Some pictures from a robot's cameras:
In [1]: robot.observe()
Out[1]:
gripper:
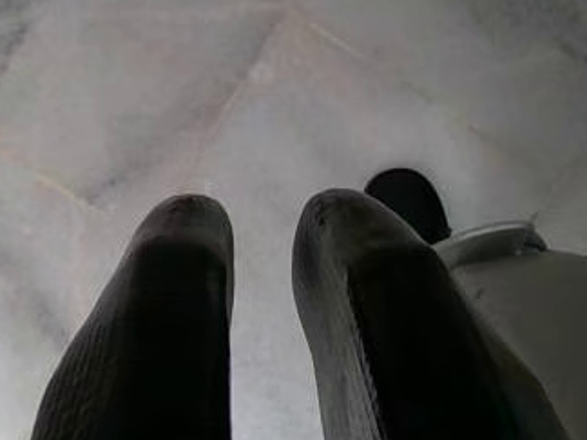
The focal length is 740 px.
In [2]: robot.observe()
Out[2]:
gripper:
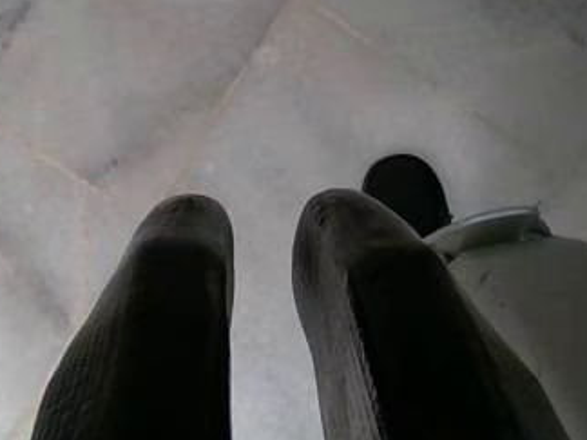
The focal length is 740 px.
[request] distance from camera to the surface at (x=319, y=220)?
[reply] 0.093 m.
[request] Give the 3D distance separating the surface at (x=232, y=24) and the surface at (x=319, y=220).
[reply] 0.587 m.
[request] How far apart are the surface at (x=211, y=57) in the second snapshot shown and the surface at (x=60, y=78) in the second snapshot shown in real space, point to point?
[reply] 0.146 m.
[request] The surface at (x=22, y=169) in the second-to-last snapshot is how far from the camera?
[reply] 0.682 m.
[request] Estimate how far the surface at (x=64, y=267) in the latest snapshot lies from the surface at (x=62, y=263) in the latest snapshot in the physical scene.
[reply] 0.004 m.
